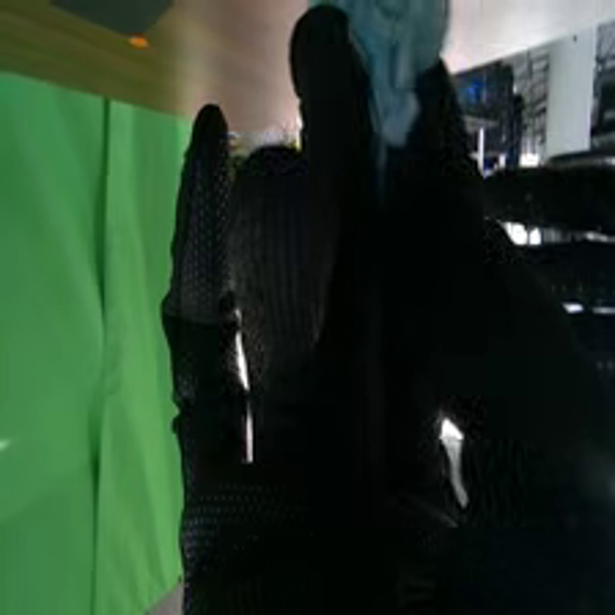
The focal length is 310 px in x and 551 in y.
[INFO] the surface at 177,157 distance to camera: 1242 mm
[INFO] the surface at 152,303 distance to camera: 1198 mm
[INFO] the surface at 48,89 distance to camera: 877 mm
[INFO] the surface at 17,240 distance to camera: 855 mm
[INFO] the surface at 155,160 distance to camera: 1154 mm
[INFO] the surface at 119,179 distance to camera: 1048 mm
